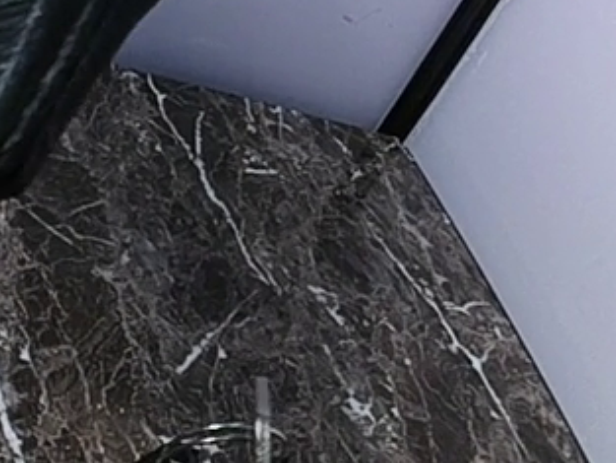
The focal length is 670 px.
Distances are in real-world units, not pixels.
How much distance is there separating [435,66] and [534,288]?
0.326 meters

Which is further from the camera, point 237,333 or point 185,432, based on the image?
point 237,333

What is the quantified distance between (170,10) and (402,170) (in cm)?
33.2

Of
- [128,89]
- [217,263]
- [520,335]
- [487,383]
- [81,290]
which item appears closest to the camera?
[81,290]

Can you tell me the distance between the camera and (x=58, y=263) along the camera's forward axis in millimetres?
445

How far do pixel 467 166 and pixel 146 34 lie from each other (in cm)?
41.6

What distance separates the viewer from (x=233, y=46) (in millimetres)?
756

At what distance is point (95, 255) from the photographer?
0.469 meters

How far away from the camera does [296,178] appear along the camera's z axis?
0.680 m

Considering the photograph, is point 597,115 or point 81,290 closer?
point 81,290

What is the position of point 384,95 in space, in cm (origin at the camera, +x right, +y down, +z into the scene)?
(10.5, -18.2, 89.5)

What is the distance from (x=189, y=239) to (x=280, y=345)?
0.369 feet

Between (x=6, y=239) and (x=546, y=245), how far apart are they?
537mm

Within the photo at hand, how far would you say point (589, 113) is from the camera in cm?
67.6

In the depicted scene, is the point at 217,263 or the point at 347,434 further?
the point at 217,263

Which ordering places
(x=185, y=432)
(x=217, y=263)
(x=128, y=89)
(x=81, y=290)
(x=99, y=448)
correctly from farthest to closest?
(x=128, y=89) > (x=217, y=263) > (x=81, y=290) > (x=185, y=432) > (x=99, y=448)

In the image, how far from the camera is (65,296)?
0.429 metres

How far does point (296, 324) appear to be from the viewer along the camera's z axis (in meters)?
0.528

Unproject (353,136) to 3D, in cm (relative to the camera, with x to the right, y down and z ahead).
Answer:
(5.5, -11.4, 81.0)

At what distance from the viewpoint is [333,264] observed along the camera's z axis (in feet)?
1.991

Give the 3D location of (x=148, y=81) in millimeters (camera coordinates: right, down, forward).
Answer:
(-165, -154, 671)

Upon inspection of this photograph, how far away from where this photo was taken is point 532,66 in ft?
2.454

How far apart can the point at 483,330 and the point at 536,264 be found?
0.373 feet
